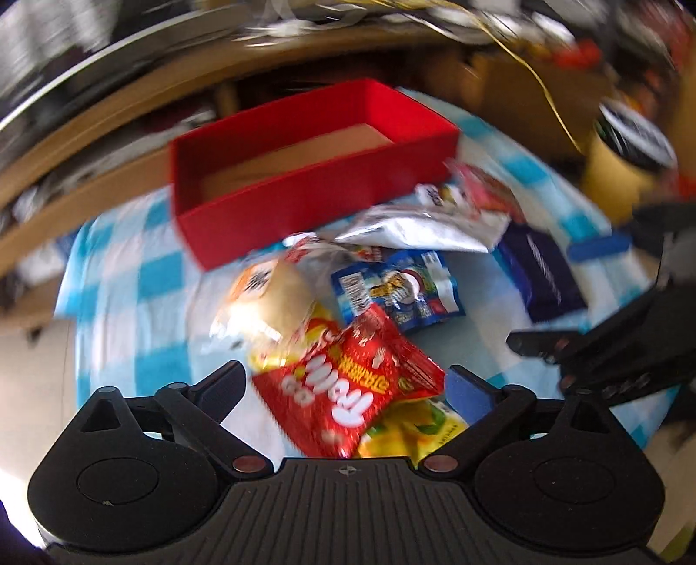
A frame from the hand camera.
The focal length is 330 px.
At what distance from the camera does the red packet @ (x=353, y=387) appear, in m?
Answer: 0.186 metres.
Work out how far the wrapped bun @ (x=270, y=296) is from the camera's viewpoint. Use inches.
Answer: 8.3 inches.
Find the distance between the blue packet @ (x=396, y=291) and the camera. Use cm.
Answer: 23.3 centimetres.
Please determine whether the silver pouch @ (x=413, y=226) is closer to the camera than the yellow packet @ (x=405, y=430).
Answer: No.
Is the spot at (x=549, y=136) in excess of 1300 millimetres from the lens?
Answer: No.
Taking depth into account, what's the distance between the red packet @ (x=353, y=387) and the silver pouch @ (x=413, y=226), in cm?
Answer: 12.6 centimetres.
